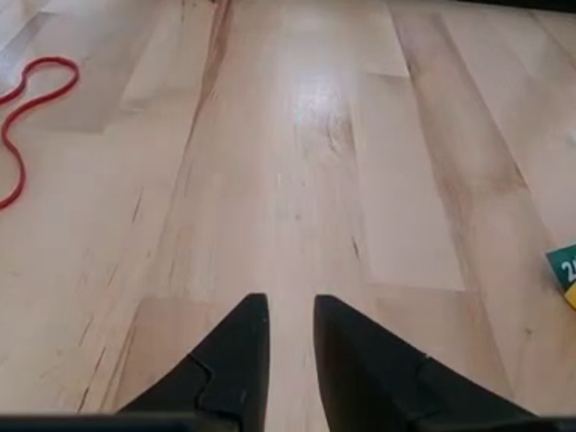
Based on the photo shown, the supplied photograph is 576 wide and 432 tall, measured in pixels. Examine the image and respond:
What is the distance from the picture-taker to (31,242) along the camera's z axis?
0.674 feet

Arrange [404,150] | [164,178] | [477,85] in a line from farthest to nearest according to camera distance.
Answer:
1. [477,85]
2. [404,150]
3. [164,178]

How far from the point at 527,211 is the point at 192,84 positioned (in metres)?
0.205

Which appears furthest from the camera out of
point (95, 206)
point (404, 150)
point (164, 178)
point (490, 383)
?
point (404, 150)

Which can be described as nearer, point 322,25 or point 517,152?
point 517,152

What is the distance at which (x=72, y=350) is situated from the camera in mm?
171

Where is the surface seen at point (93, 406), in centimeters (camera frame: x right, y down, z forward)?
(-6.4, 6.3, 15.8)

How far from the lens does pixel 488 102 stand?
344 mm

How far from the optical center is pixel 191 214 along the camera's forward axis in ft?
0.755

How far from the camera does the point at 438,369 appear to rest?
0.072 meters

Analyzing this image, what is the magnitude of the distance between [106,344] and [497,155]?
236 millimetres

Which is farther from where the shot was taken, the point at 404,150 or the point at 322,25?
the point at 322,25

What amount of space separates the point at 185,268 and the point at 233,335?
12.7cm

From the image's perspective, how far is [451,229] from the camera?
0.245 m

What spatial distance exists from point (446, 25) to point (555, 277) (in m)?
0.277

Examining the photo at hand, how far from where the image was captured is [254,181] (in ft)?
0.830

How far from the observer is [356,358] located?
76 millimetres

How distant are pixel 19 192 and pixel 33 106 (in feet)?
0.256

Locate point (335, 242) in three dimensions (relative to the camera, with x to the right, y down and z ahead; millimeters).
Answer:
(21, 12, 229)

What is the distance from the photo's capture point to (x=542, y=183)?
28.3 centimetres

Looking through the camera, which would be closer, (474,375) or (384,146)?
(474,375)

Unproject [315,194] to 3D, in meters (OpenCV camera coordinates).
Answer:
(0.013, -0.011, 0.252)

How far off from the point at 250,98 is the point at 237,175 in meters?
0.078
